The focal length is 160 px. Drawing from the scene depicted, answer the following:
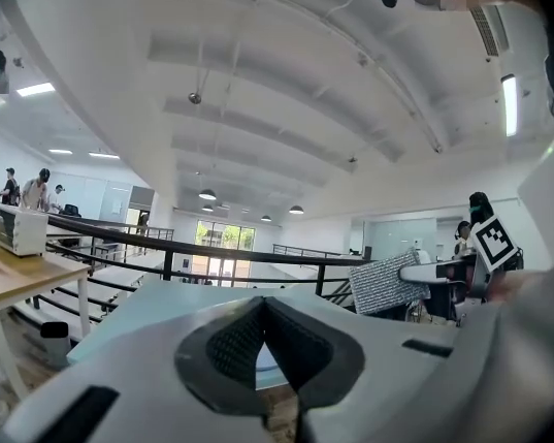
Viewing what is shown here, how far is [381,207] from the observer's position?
4206 mm

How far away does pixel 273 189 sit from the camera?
21.024ft

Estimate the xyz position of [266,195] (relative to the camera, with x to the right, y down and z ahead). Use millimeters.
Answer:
(-449, -1152, 6867)

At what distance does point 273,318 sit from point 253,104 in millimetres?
3785

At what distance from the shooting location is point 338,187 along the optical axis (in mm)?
5476

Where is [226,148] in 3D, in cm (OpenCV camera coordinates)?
(-148.2, -221.1, 426.8)

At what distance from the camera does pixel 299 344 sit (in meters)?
0.07

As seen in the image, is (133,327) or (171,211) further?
(171,211)

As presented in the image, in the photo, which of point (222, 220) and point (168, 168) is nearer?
point (168, 168)

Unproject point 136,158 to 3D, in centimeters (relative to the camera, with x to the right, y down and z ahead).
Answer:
(-286.9, -133.0, 237.2)

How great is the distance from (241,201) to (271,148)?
315.3 centimetres

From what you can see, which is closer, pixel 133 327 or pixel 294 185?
pixel 133 327

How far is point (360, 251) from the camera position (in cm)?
586.4

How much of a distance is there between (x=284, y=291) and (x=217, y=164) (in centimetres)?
495.0

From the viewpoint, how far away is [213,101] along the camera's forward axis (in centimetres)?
268.3

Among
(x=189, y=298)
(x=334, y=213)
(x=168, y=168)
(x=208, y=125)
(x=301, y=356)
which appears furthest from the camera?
(x=334, y=213)

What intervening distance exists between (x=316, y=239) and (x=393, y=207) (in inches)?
120.81

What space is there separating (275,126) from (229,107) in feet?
3.89

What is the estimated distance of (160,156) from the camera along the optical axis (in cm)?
340.9

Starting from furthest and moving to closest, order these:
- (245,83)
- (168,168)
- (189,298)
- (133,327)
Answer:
1. (168,168)
2. (245,83)
3. (189,298)
4. (133,327)

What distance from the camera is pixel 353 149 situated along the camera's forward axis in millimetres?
3881

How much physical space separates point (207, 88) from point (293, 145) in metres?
2.44

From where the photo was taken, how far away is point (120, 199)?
3694 mm
